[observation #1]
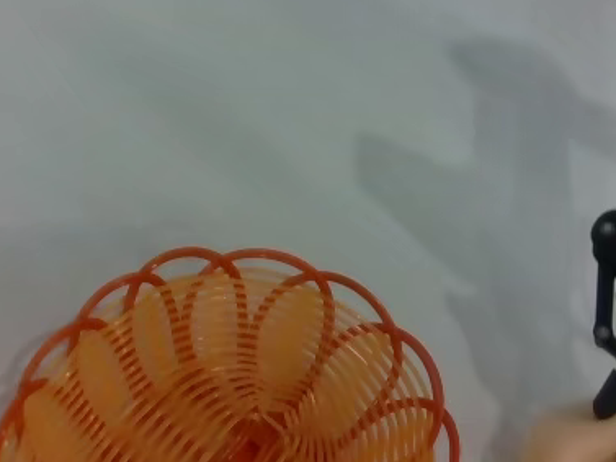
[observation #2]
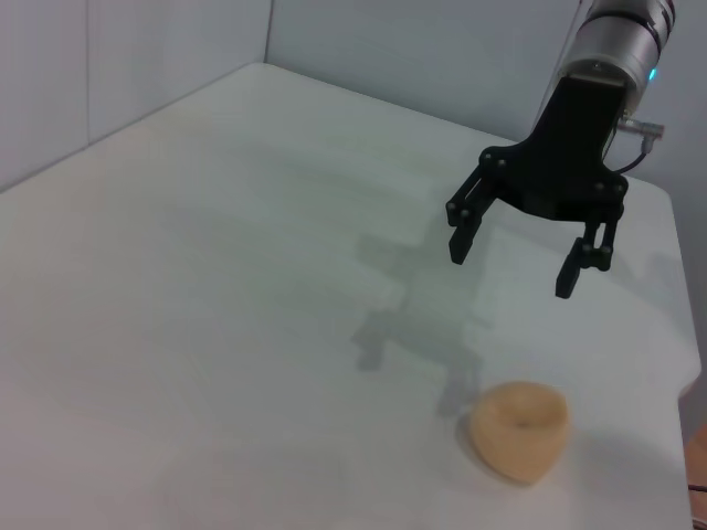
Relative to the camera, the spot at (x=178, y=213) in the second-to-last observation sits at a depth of 41.7 centimetres.
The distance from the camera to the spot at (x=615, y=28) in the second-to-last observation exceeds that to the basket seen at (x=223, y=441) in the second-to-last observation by 39.8 centimetres.
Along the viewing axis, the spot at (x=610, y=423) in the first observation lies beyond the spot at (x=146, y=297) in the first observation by 6.1 centimetres.
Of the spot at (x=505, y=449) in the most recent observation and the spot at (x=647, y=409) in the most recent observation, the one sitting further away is the spot at (x=647, y=409) in the most recent observation.
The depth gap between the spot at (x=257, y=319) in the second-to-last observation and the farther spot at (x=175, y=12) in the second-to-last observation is 14.5 centimetres.
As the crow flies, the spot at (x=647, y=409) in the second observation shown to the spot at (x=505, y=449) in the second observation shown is 14.6 centimetres.
